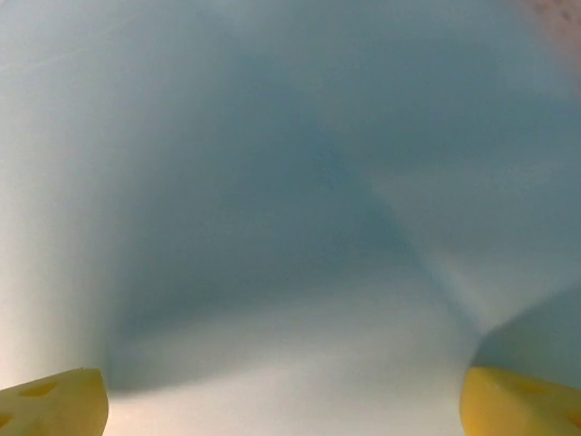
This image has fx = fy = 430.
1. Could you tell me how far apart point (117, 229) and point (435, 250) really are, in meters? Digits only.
0.073
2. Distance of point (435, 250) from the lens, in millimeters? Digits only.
97
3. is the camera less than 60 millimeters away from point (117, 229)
No
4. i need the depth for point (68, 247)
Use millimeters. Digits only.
99
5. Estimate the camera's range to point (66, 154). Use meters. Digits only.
0.097
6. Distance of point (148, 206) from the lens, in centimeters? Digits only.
9.7
